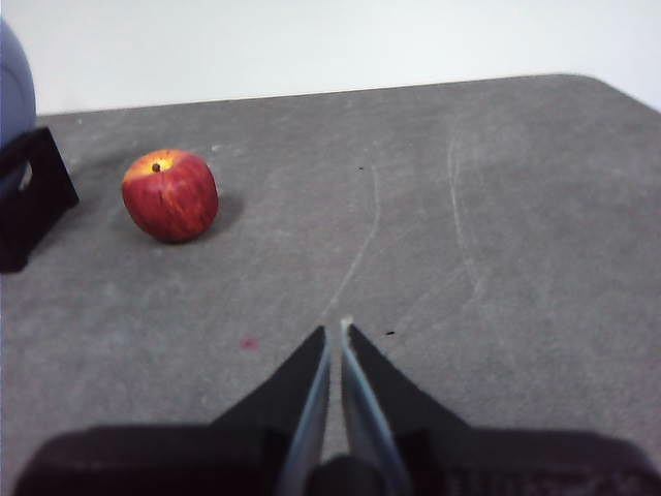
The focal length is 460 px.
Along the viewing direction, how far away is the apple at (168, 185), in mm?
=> The apple at (168, 185) lies at roughly 358 millimetres from the camera.
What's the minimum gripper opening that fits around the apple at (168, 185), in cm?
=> The apple at (168, 185) is roughly 7.1 centimetres across.
